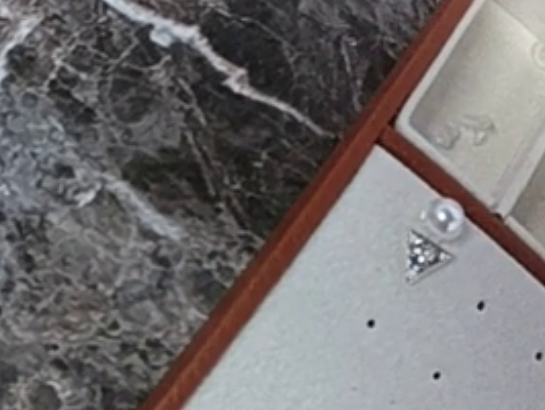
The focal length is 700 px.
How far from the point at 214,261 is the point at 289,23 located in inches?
2.05

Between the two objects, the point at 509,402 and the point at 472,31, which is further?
the point at 472,31

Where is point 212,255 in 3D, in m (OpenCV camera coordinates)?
(-0.011, 0.009, 0.130)

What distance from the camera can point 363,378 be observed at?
114 millimetres

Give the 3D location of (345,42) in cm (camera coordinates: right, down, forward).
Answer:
(1.6, -3.4, 14.5)

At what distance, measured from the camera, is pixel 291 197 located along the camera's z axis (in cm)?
13.6

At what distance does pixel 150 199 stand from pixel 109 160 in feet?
0.035

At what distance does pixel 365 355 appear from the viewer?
115 mm

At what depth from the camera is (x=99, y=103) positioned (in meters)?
0.131

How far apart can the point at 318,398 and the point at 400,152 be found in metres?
0.047

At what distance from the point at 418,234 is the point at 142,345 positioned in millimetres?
53

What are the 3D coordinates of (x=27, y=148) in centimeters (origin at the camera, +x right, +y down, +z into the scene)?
(-4.6, -1.1, 12.7)

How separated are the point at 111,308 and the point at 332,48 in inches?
2.73

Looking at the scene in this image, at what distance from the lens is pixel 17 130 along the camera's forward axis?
127 mm

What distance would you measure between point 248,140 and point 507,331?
0.060 meters

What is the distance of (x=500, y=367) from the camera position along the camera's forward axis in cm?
11.9

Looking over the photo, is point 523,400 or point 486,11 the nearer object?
point 523,400

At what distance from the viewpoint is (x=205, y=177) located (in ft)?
0.436

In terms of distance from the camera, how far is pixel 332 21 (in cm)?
14.5

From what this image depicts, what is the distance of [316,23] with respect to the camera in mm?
145
